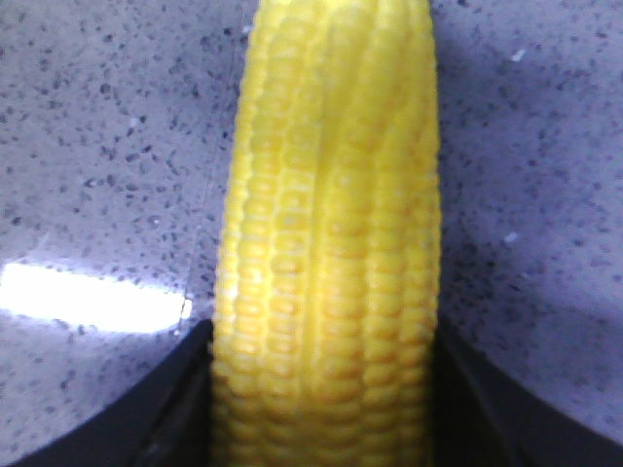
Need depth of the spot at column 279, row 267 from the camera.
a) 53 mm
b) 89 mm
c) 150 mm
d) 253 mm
b
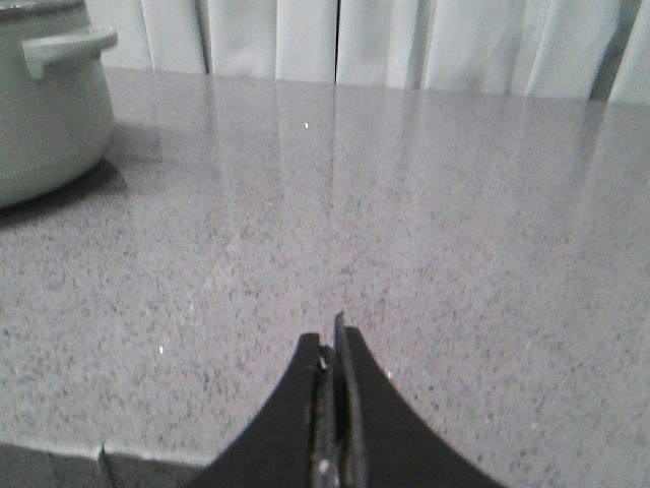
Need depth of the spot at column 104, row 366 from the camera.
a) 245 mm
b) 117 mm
a
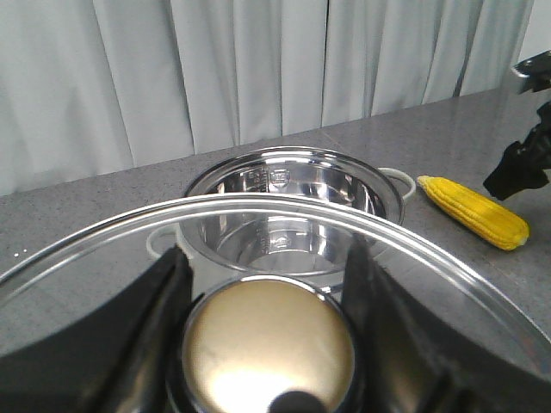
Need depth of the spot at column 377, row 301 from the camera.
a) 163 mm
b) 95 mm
b
